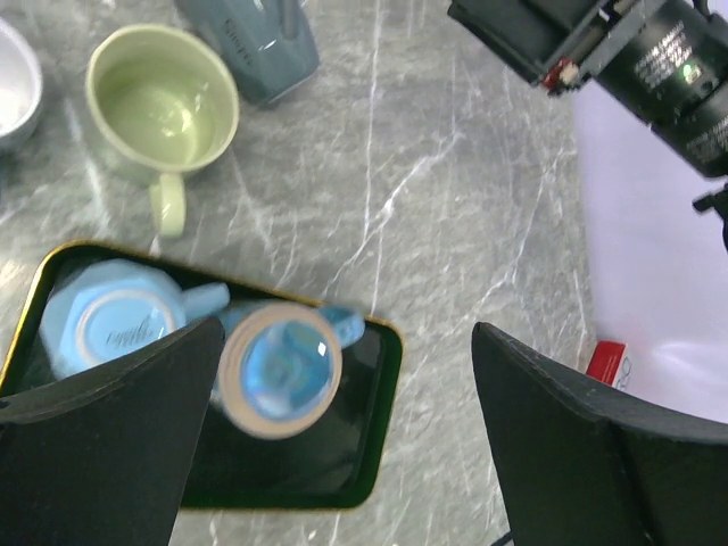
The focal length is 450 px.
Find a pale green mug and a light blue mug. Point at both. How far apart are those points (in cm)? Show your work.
Pale green mug: pixel (160, 90), depth ≈ 34.7 cm
Light blue mug: pixel (279, 372), depth ≈ 27.7 cm
Gap across the image ≈ 23.2 cm
Depth gap = 34.7 - 27.7 = 7.0 cm
Total distance = sqrt(gap across the image^2 + depth gap^2) = sqrt(23.2^2 + 7.0^2) = 24.2 cm
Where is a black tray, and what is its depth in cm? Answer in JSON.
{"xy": [324, 466], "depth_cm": 42.4}
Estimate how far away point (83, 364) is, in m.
0.222
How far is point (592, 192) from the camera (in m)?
0.694
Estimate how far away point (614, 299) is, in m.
0.704
